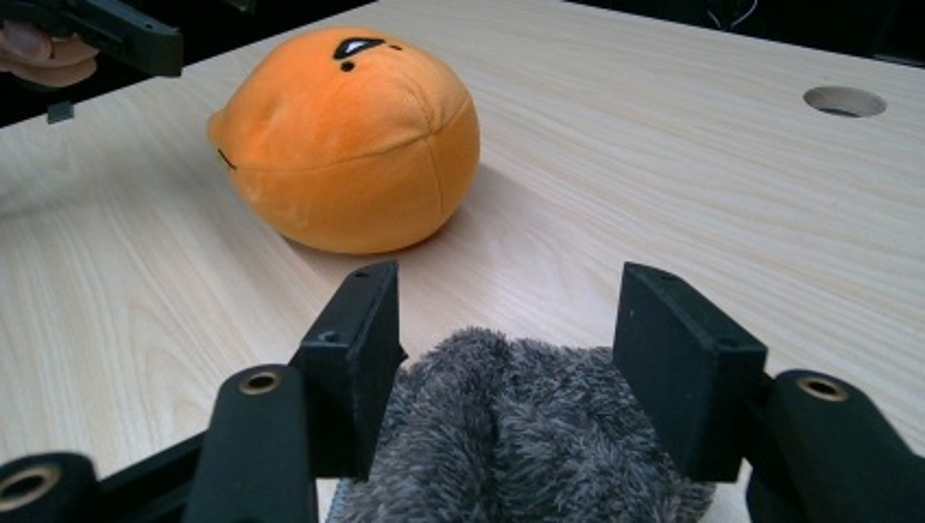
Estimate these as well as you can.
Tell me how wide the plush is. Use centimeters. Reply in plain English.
The plush has a width of 11.2cm.
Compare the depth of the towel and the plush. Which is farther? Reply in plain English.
Of the two, the towel and the plush, the farther is the plush.
